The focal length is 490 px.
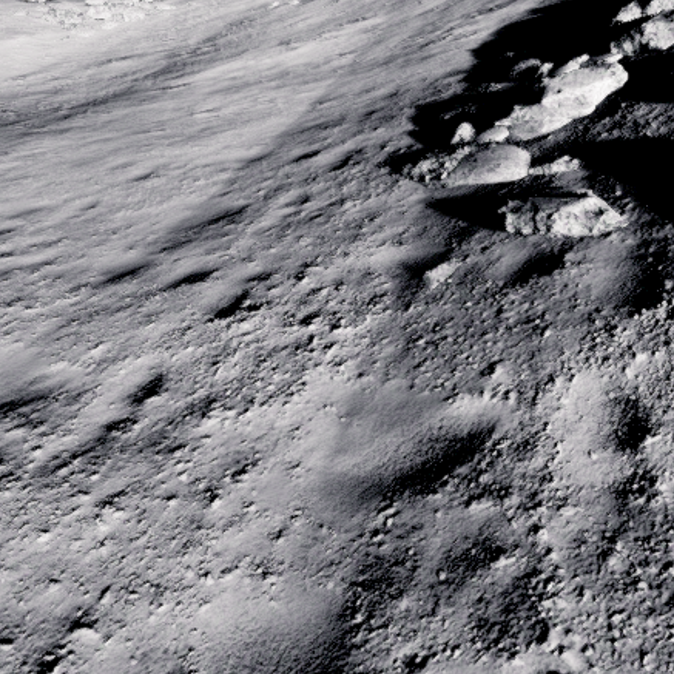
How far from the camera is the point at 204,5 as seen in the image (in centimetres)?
2746

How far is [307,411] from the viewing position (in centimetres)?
431

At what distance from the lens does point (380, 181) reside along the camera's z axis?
7.74m

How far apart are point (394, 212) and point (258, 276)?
7.07ft

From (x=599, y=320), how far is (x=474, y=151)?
4.00m

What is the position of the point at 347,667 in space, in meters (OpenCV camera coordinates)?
(0.07, 1.81, 2.66)

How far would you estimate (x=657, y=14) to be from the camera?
7.83m

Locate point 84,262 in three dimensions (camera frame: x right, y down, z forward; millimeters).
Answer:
(-3612, -1058, 7406)

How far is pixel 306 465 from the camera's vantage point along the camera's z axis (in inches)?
153

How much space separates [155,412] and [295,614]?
2356mm

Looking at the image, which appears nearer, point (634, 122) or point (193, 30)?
point (634, 122)

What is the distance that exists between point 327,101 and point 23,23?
23.3 metres

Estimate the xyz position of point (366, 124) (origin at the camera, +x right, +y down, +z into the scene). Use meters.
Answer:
(0.63, -4.30, 10.09)

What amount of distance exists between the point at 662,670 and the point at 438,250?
4381mm

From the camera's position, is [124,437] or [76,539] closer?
[76,539]

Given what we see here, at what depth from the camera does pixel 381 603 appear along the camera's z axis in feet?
9.50

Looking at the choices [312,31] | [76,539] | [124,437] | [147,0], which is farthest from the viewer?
[147,0]

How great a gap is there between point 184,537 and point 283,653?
1.12 meters

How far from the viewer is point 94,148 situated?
1223 cm

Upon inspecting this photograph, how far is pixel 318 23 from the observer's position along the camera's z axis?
1967 centimetres

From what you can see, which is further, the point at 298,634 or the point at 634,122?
the point at 634,122

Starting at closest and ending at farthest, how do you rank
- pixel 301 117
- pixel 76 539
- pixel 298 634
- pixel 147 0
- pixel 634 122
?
pixel 298 634 → pixel 76 539 → pixel 634 122 → pixel 301 117 → pixel 147 0

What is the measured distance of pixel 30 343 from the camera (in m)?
5.85
